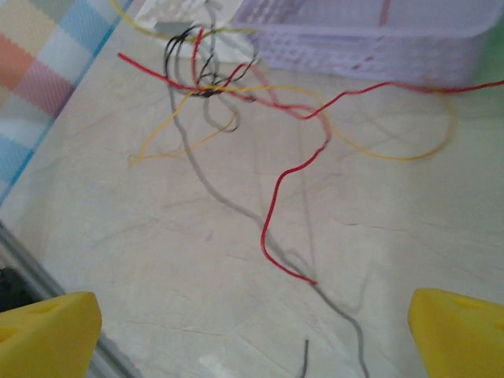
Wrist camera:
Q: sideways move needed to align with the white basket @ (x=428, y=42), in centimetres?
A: 14.0 cm to the right.
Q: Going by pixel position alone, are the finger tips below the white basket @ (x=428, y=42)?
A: Yes.
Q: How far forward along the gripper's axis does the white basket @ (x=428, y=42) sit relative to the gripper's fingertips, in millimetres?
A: 203 mm.
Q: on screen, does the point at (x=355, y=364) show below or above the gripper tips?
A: Below.
